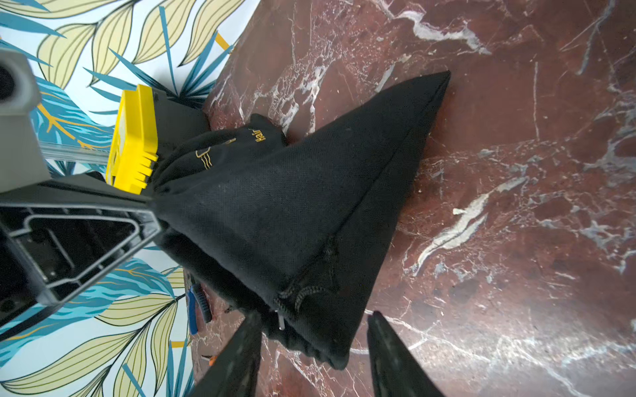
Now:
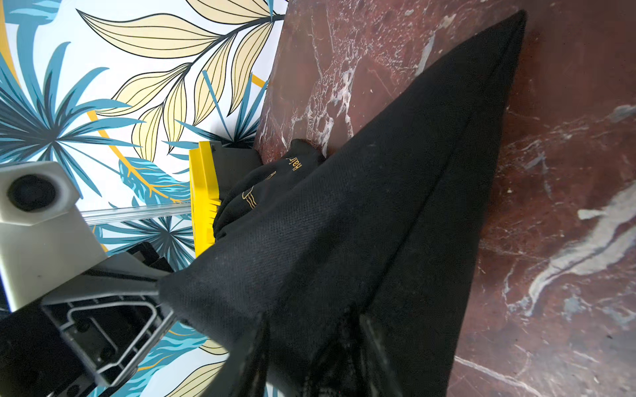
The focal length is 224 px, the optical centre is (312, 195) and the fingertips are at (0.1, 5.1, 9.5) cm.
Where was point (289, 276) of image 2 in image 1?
[277, 211]
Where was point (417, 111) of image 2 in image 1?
[379, 118]
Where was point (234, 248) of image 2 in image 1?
[236, 180]
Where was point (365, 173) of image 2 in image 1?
[343, 147]
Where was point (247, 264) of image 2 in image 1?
[245, 195]
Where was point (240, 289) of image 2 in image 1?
[236, 214]
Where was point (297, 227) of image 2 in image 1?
[290, 173]
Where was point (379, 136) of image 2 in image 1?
[353, 124]
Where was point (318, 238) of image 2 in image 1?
[304, 185]
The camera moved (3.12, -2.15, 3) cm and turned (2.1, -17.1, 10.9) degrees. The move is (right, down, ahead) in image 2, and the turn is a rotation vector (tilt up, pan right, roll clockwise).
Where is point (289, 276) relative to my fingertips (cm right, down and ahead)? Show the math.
Match in image 1: (277, 211)
Lens distortion: small
Corrected for the turn = (277, 211) rotated by (-2.1, 17.1, -10.9) degrees = (348, 219)
Shift in x = 348 - 289 = 59 px
Pixels from centre = 348 - 312 = 36 px
Depth = (focal length * move right - pixels from centre * move ahead) / shift = (224 * 3.12 - 36 * 3) / 59 = (698.88 - 108) / 59 = 590.88 / 59 = 10.0 cm
Right of the camera: about -1.0 cm
Down from the camera: about 3.4 cm
From the fingertips = (right, down, depth) - fingertips = (-1.0, 3.4, 10.0) - (0.1, 5.1, 9.5) = (-1.1, -1.7, 0.5) cm
Would closing now pinch that exact spot? maybe
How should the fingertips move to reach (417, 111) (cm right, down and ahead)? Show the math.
Match in image 1: (379, 118)
Lens distortion: small
Corrected for the turn = (379, 118) rotated by (-2.1, 17.1, -10.9) degrees = (441, 98)
Shift in x = 441 - 417 = 24 px
Pixels from centre = 441 - 312 = 129 px
Depth = (focal length * move right - pixels from centre * move ahead) / shift = (224 * 3.12 - 129 * 3) / 24 = (698.88 - 387) / 24 = 311.88 / 24 = 13.0 cm
Right of the camera: about 6.1 cm
Down from the camera: about -4.5 cm
From the fingertips = (right, down, depth) - fingertips = (6.1, -4.5, 13.0) - (0.1, 5.1, 9.5) = (6.0, -9.6, 3.5) cm
Would closing now pinch that exact spot? no
